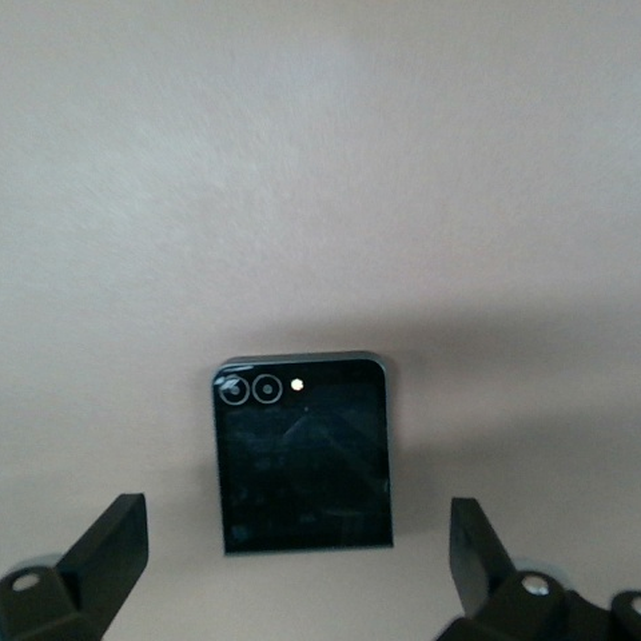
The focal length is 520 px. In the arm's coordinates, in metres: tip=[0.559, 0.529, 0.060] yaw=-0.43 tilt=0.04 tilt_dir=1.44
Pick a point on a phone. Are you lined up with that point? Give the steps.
Phone: pixel (299, 417)
Going straight down, the gripper lands at: (311, 461)
Gap right in the picture ~ -0.004 m
Gap up in the picture ~ 0.018 m
Picture right, in the arm's axes = (cos(yaw), sin(yaw)) = (cos(-0.43), sin(-0.43)) = (0.909, -0.417)
Picture up, in the arm's axes = (-sin(yaw), cos(yaw)) = (0.417, 0.909)
Move = gap right * picture right + gap up * picture up = -0.004 * (0.909, -0.417) + 0.018 * (0.417, 0.909) = (0.004, 0.018) m
Goal = tip + move = (0.559, 0.529) + (0.004, 0.018) = (0.563, 0.547) m
Distance to move = sqrt(0.004**2 + 0.018**2) = 0.018 m
Lined up (within 0.02 m)? 0.018 < 0.02, so yes
